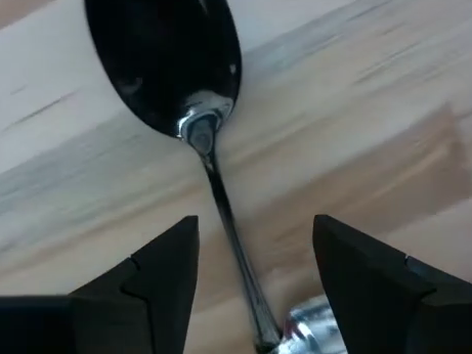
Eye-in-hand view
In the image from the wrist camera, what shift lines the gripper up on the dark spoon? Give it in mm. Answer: left: 32 mm, up: 64 mm
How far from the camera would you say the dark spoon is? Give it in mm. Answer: about 108 mm
